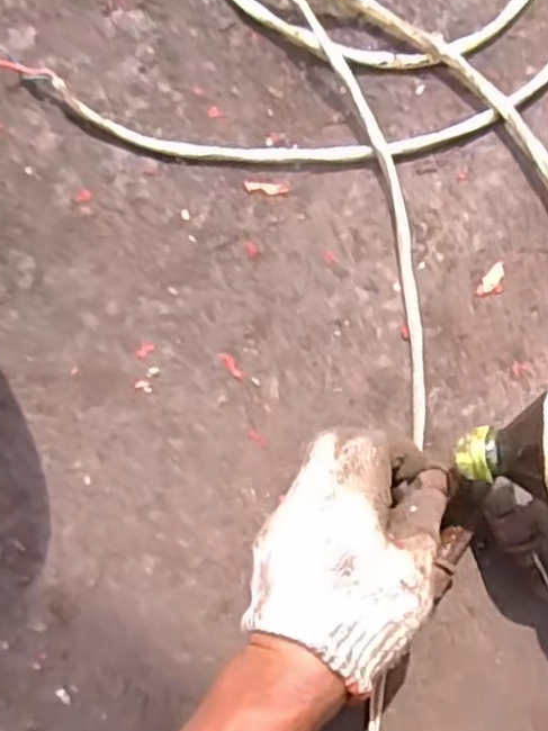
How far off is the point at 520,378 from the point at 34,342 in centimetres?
31.0

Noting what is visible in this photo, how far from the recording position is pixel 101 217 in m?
0.495

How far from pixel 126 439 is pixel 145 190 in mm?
158

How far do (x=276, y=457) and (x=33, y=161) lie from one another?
0.242 m

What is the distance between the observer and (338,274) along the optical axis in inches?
19.16

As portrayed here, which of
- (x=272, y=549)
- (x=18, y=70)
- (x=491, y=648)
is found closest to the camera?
(x=272, y=549)

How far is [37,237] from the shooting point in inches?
19.47

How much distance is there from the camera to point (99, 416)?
1.581 ft

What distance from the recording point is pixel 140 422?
480mm

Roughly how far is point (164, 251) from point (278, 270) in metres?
0.073

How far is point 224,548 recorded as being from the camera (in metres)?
0.469

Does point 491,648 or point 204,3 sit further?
point 204,3

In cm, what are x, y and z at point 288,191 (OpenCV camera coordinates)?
(0.9, -10.8, 49.5)

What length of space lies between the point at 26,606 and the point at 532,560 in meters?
0.318

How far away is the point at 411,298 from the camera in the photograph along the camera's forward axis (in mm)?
481

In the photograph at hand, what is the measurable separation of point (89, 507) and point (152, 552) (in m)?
0.049

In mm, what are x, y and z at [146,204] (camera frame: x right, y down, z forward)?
(-80, -100, 495)

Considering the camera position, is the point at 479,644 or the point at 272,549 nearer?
the point at 272,549

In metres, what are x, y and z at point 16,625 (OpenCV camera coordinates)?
(-0.164, 0.165, 0.466)

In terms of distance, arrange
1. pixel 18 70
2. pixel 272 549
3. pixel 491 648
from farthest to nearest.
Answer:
pixel 18 70 > pixel 491 648 > pixel 272 549

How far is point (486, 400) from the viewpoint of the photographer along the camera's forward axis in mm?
476

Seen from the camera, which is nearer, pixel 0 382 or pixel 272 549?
pixel 272 549

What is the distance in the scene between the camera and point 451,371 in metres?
0.481
